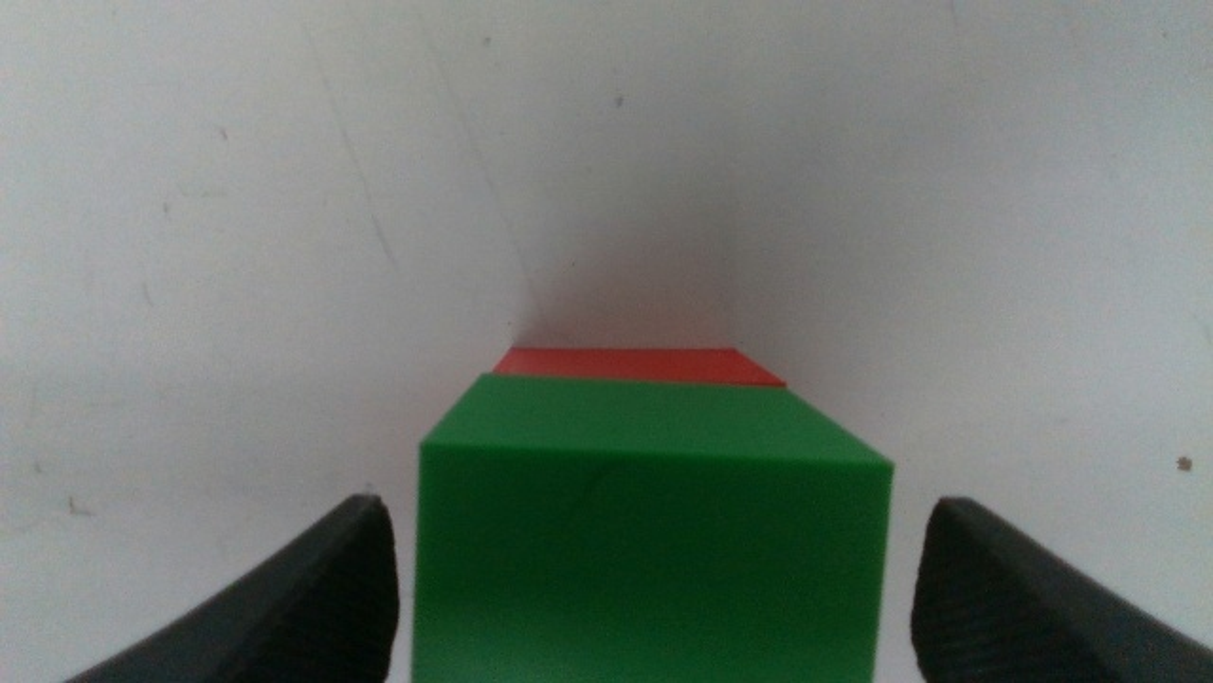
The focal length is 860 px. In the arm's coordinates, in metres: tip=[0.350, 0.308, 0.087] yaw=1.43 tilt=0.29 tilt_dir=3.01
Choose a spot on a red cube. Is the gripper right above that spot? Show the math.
Red cube: pixel (641, 365)
Going straight down, the gripper lands at: (654, 568)
Error right in the picture ≈ 0.000 m
Error up in the picture ≈ 0.024 m
Picture right, in the arm's axes = (cos(yaw), sin(yaw)) = (cos(1.43), sin(1.43)) = (0.140, 0.990)
Picture up, in the arm's axes = (-sin(yaw), cos(yaw)) = (-0.990, 0.140)
Move = error right × picture right + error up × picture up = 0.000 × (0.140, 0.990) + 0.024 × (-0.990, 0.140) = (-0.024, 0.003) m
New position = tip + move = (0.350, 0.308) + (-0.024, 0.003) = (0.326, 0.311) m
Distance to move = √((-0.024)² + 0.003²) = 0.024 m
Lined up (within 0.02 m)? 0.024 ≥ 0.02, so no
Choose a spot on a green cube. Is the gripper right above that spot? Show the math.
Green cube: pixel (651, 541)
Going straight down, the gripper lands at: (654, 568)
Error right in the picture ≈ -0.002 m
Error up in the picture ≈ 0.010 m
Picture right, in the arm's axes = (cos(yaw), sin(yaw)) = (cos(1.43), sin(1.43)) = (0.140, 0.990)
Picture up, in the arm's axes = (-sin(yaw), cos(yaw)) = (-0.990, 0.140)
Move = error right × picture right + error up × picture up = -0.002 × (0.140, 0.990) + 0.010 × (-0.990, 0.140) = (-0.010, -0.001) m
New position = tip + move = (0.350, 0.308) + (-0.010, -0.001) = (0.340, 0.307) m
Distance to move = √((-0.010)² + (-0.001)²) = 0.010 m
Lined up (within 0.02 m)? 0.010 < 0.02, so yes
